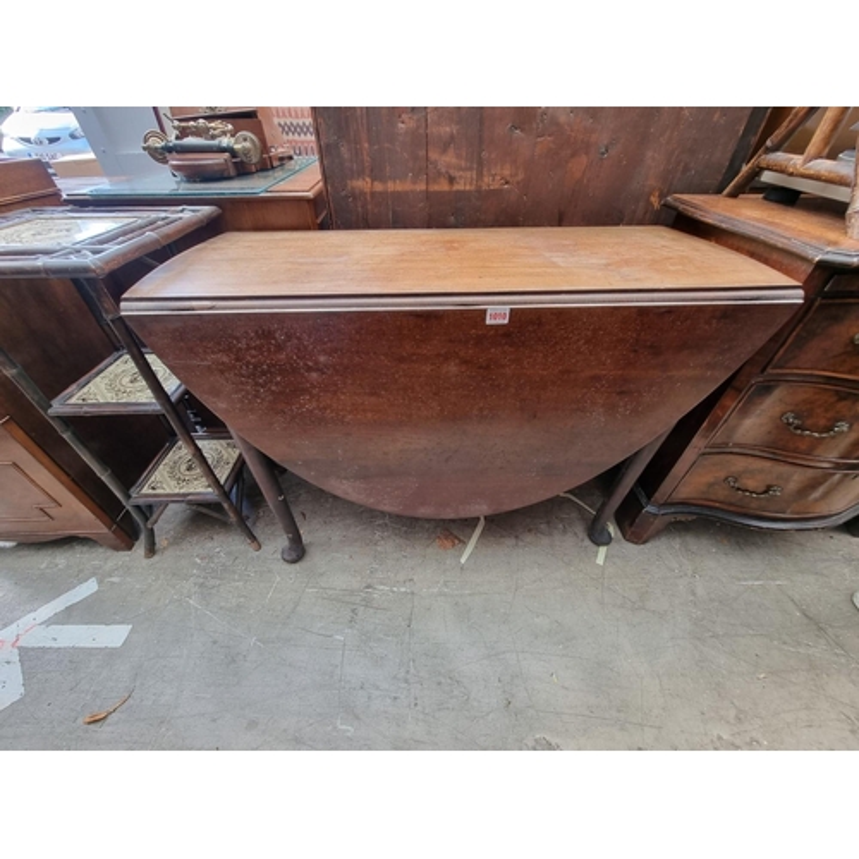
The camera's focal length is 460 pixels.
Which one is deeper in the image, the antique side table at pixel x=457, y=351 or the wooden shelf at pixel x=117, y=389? The wooden shelf
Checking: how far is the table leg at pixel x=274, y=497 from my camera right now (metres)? 1.067 meters
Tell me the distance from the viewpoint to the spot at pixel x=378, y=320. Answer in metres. 0.735 meters
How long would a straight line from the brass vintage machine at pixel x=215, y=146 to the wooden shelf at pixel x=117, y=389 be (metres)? 0.593 meters
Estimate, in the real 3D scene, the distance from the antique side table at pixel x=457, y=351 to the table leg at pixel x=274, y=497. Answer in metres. 0.583 meters
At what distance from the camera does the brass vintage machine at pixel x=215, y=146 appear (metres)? 1.045 meters
